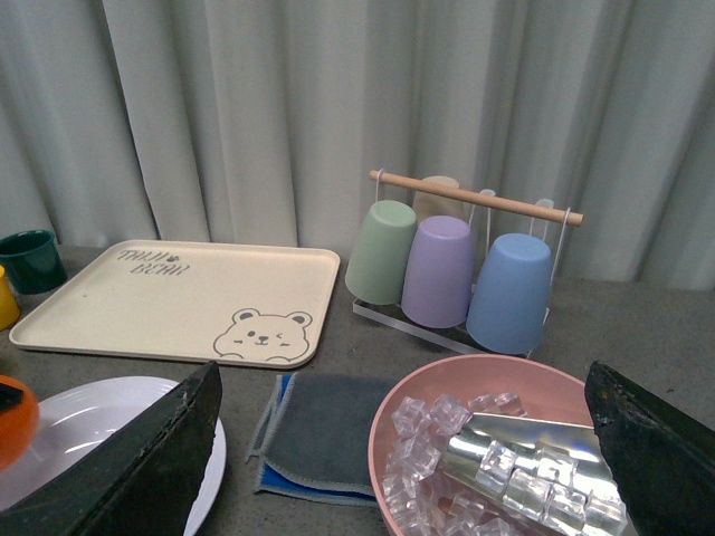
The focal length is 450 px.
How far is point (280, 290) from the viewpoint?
2.105 ft

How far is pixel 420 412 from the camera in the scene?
1.152 ft

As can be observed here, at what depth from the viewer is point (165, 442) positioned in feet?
0.248

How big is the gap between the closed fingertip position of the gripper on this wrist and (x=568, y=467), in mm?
258

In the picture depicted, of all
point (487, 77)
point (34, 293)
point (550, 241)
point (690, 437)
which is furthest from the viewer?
point (34, 293)

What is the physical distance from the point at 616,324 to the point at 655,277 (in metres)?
0.178

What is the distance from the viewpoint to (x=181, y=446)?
81mm

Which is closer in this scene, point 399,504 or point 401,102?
point 399,504

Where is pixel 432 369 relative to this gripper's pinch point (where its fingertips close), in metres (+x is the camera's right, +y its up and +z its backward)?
(0.054, -0.056, -0.267)

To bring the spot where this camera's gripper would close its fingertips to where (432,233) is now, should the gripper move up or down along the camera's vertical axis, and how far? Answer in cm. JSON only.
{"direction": "up", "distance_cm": 6.2}

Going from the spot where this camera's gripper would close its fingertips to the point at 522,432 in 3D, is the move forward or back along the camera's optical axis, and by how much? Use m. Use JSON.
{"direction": "forward", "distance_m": 0.219}

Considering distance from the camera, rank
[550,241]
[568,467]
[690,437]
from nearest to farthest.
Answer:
[690,437], [568,467], [550,241]

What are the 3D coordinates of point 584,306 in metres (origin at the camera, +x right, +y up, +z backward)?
(0.319, -0.047, -0.623)

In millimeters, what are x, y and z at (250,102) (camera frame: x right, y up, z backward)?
(-143, 228, -590)

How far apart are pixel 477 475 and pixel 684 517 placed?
0.248 metres

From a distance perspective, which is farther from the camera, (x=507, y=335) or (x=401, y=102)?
(x=401, y=102)

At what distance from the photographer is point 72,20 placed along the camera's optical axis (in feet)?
1.840

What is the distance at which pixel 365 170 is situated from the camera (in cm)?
63.1

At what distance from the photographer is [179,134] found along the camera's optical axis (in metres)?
0.635

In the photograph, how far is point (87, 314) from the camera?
0.594m

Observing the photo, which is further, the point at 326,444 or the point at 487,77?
the point at 487,77

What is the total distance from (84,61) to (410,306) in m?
0.538

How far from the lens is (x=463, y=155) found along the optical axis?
2.029ft

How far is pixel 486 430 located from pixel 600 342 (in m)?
0.311

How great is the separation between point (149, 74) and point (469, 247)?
46.7 centimetres

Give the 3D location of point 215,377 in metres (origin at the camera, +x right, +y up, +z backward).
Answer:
(-0.031, -0.023, -0.096)

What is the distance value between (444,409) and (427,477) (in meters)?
0.058
